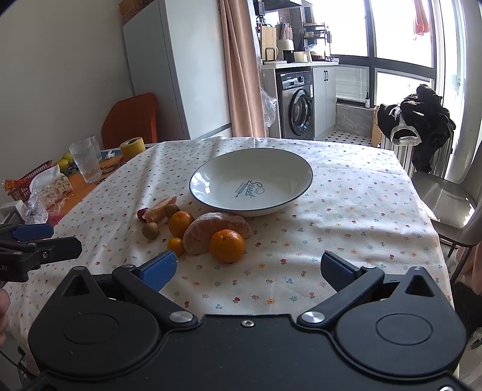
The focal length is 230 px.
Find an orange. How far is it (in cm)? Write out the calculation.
Pixel: (226, 243)
Edge pixels: (209, 243), (244, 248)
Size in the image = √((244 - 209)² + (248 - 243)²) = 35 px
Real size ≈ 4.2 cm
Depth = focal length · real size / size in the image = 230 · 4.2 / 35 = 27.6 cm
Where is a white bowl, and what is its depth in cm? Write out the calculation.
Pixel: (250, 182)
Edge pixels: (190, 189), (312, 175)
Size in the image = √((312 - 190)² + (189 - 175)²) = 123 px
Real size ≈ 19.5 cm
Depth = focal length · real size / size in the image = 230 · 19.5 / 123 = 36.5 cm
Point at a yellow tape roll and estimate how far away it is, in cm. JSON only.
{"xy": [133, 147], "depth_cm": 60.3}
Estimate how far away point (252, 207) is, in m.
0.341
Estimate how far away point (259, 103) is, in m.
1.336
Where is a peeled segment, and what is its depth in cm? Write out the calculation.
Pixel: (196, 238)
Edge pixels: (182, 240), (244, 219)
Size in the image = √((244 - 182)² + (240 - 219)²) = 65 px
Real size ≈ 8.5 cm
Depth = focal length · real size / size in the image = 230 · 8.5 / 65 = 30.1 cm
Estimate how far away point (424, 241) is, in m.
0.233
